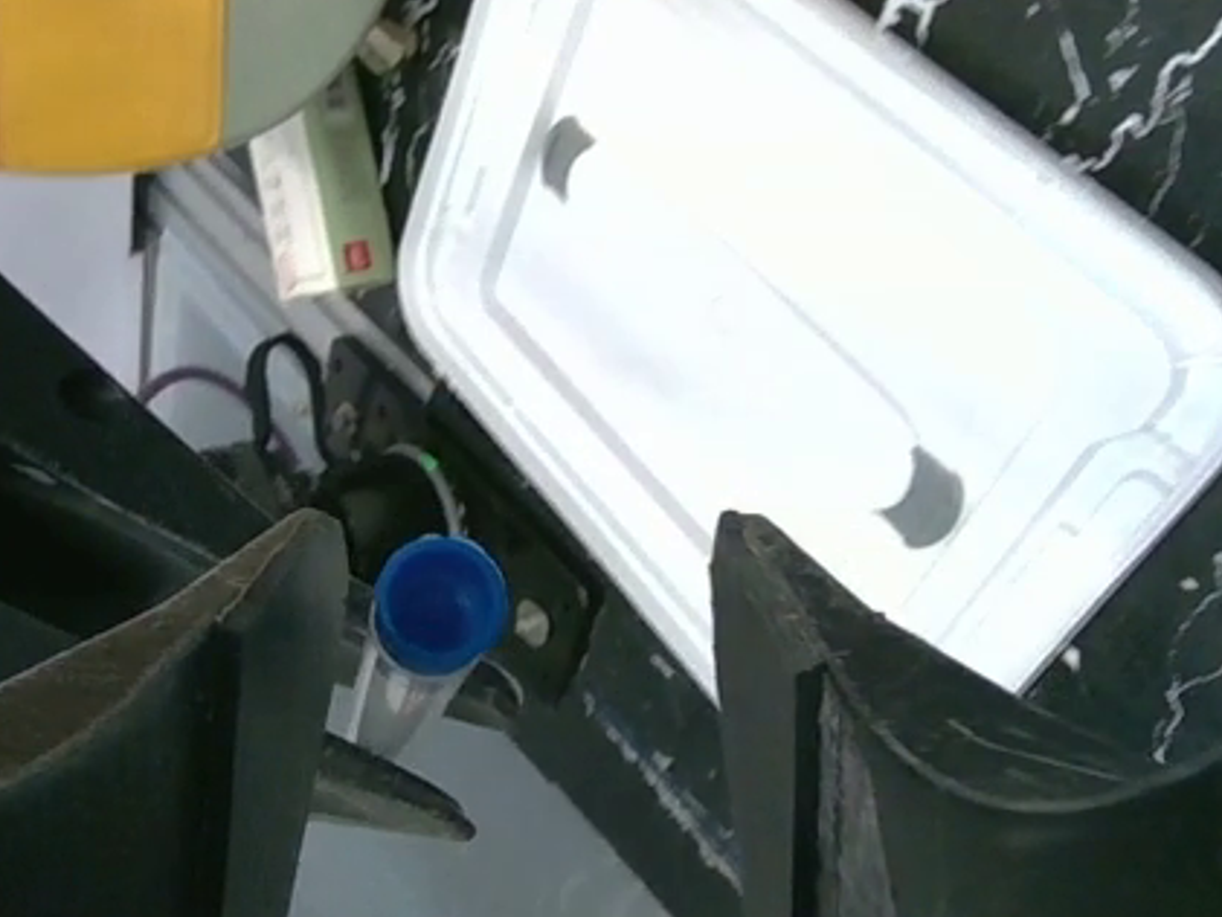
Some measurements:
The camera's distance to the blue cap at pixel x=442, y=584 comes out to 19.5 centimeters.
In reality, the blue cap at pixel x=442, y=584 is 2.1 centimeters wide.
